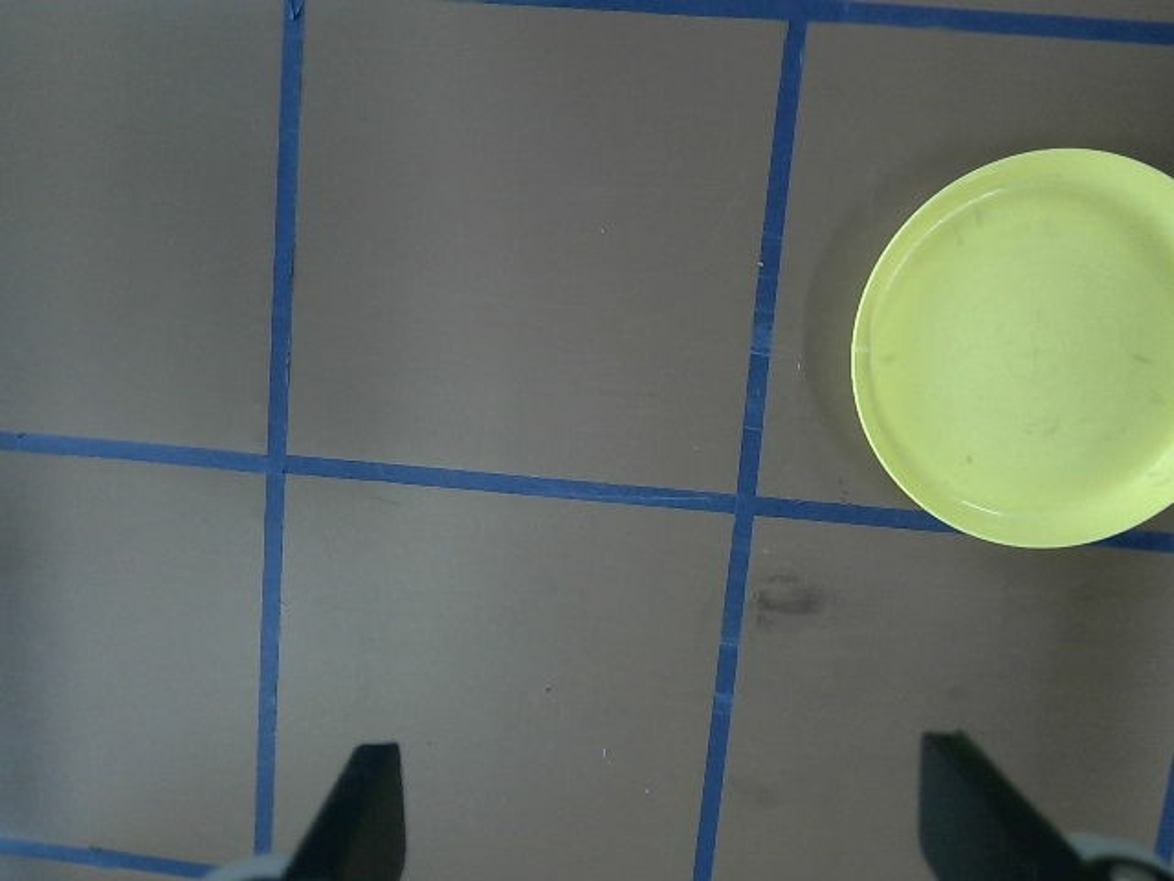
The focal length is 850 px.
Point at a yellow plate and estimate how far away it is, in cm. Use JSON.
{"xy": [1013, 340], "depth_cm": 40.6}
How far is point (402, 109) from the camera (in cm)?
41.3
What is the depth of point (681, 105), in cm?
40.4
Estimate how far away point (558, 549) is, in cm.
43.9
